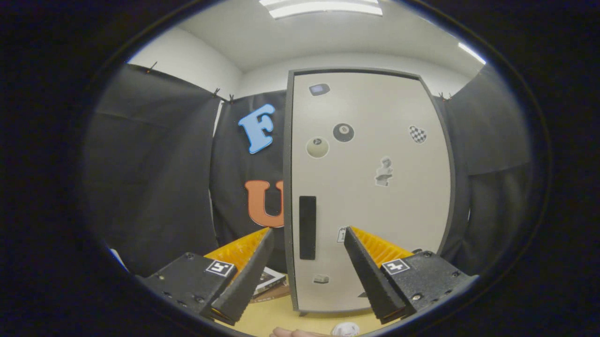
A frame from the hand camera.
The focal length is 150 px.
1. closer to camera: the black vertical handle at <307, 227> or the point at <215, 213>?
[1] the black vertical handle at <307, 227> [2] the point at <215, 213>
1
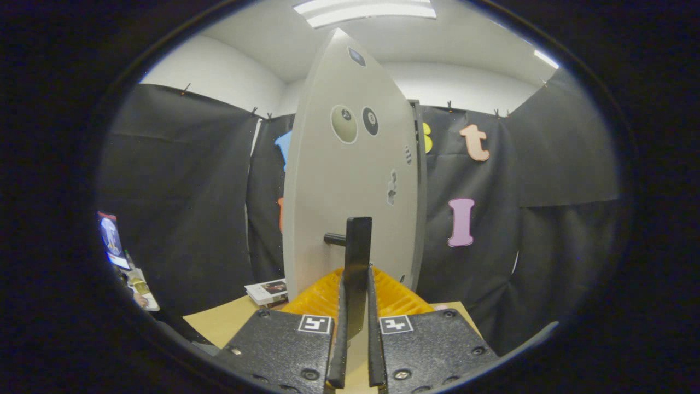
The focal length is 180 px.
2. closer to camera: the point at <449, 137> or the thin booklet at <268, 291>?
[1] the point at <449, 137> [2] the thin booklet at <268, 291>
2
